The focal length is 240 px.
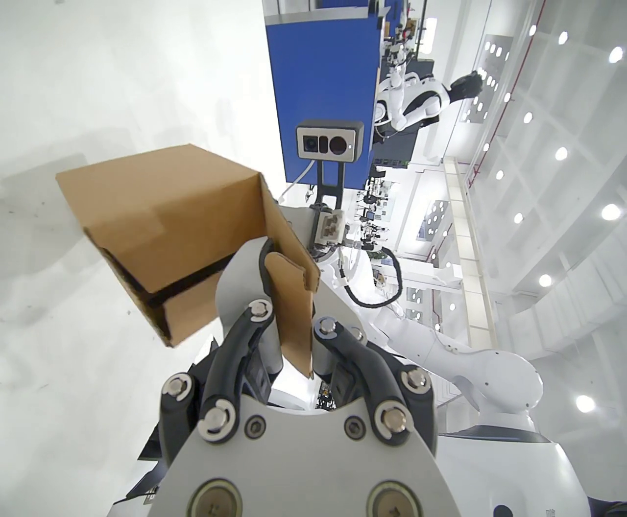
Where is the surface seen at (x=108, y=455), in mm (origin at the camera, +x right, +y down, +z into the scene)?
(-198, 191, 214)

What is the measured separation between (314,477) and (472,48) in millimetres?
8044

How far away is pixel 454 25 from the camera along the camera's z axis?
15.645ft

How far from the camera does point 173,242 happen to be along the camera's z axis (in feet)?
0.376

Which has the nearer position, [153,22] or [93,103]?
[93,103]

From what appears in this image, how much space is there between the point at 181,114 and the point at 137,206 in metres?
0.187

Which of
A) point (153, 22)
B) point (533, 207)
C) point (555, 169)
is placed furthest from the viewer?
point (533, 207)

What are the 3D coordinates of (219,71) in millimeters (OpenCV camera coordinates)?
(-102, -230, 266)

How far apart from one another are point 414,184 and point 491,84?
2.964m

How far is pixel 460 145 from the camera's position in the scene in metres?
6.387

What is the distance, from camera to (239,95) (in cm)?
31.1

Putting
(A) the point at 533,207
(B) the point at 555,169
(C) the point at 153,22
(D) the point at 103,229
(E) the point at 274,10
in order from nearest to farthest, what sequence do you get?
(D) the point at 103,229 → (C) the point at 153,22 → (E) the point at 274,10 → (B) the point at 555,169 → (A) the point at 533,207

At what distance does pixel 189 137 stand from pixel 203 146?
21 mm

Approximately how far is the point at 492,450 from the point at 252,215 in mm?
492

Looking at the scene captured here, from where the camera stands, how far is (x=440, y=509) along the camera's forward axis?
0.043 meters

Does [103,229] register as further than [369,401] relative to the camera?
Yes

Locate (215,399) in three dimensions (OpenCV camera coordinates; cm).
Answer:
(-2.4, 3.6, 6.1)

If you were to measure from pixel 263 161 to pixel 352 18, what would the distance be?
65.9 cm

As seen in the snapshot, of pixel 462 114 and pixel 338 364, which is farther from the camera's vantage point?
pixel 462 114

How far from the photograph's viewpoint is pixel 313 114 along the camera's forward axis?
2.979 ft

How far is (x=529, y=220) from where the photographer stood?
16.513 feet

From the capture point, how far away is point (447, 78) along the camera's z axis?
17.708 ft

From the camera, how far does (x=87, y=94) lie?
0.498ft
